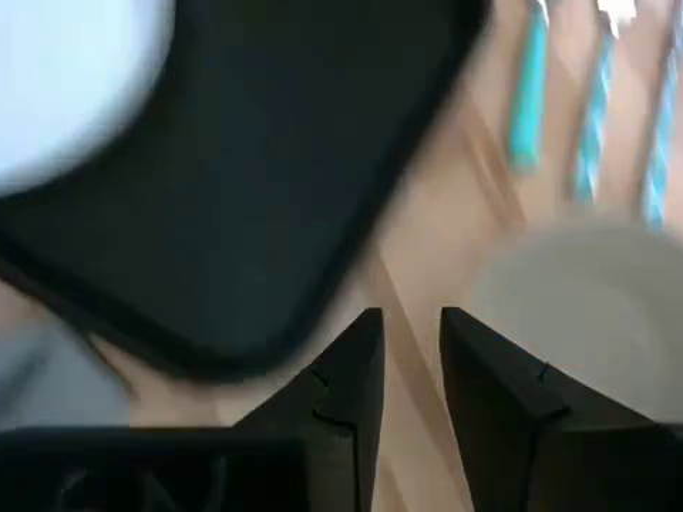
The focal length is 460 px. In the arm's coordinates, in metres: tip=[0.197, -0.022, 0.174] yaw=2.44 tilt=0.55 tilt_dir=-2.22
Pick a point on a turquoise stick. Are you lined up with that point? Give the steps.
Turquoise stick: at (530, 87)
Where the gripper would land: (404, 339)
Error right in the image ≈ 0.091 m
Error up in the image ≈ 0.175 m
Image right, in the arm's axes = (cos(yaw), sin(yaw)) = (cos(2.44), sin(2.44)) = (-0.764, 0.645)
Image up, in the arm's axes = (-sin(yaw), cos(yaw)) = (-0.645, -0.764)
Move = error right × image right + error up × image up = 0.091 × (-0.764, 0.645) + 0.175 × (-0.645, -0.764) = (-0.182, -0.075) m
New position = tip + move = (0.197, -0.022) + (-0.182, -0.075) = (0.015, -0.097) m
Distance to move = √((-0.182)² + (-0.075)²) = 0.197 m
Lined up (within 0.02 m)? 0.197 ≥ 0.02, so no
